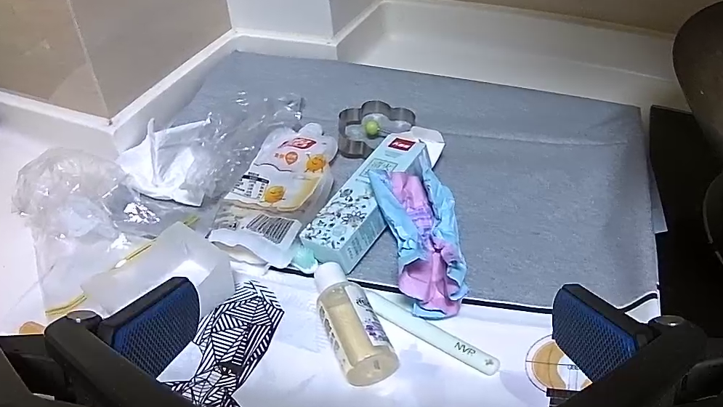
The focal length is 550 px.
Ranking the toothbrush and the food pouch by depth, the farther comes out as the food pouch.
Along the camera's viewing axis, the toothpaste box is 42.8 cm out.
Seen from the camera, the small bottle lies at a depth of 34.1 cm.
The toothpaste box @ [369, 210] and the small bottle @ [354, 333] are 11.4 cm apart.
